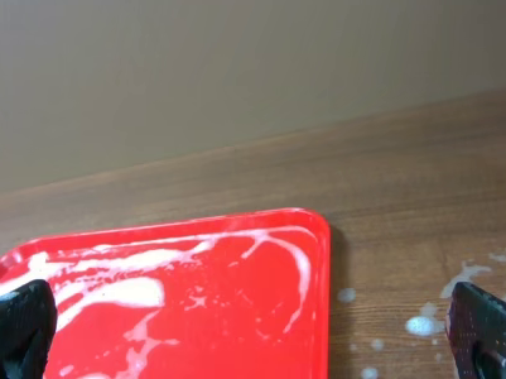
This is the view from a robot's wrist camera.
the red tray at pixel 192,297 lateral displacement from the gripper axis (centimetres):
5.4 to the left
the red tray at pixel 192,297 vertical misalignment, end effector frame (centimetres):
20.3 down
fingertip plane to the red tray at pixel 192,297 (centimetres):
20.8
